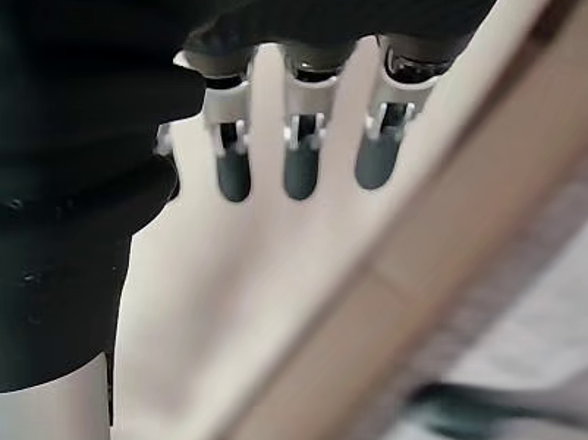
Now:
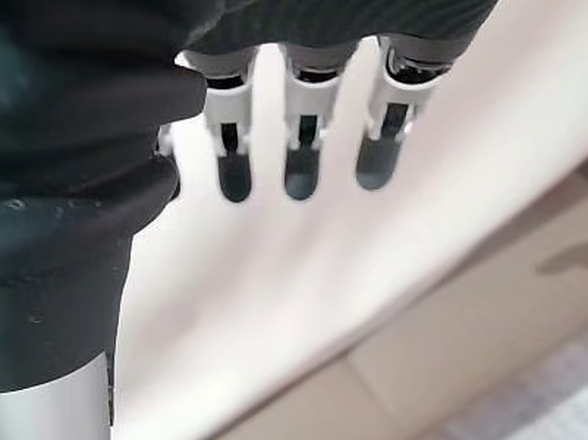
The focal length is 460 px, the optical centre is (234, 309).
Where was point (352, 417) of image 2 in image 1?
[387, 314]
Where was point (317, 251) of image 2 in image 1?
[321, 190]
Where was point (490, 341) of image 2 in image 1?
[488, 214]
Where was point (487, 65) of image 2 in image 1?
out of view
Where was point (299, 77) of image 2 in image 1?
on the gripper
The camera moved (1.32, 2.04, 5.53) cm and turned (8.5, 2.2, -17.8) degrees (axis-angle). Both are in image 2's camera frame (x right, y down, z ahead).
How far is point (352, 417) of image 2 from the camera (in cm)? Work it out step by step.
Match in image 1: (387, 314)
Lens distortion: small
Corrected for the turn = (387, 314) rotated by (-8.5, -2.2, 17.8) degrees = (351, 426)
Parallax in y = 426 - 417 = 9 px, too small to triangulate
Depth ~ 33.6 cm
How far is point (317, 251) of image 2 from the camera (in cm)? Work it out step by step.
Match in image 1: (321, 190)
Lens distortion: small
Corrected for the turn = (321, 190) rotated by (-8.5, -2.2, 17.8) degrees = (322, 289)
Parallax in y = 289 - 251 = 38 px
Pixels from centre = 289 - 309 = -20 px
Depth = (focal length * move down - pixels from centre * move ahead) / parallax = (460 * 2.04 - (-20) * 5.53) / 38 = (938.4 - (-110.6)) / 38 = 1049 / 38 = 27.6 cm
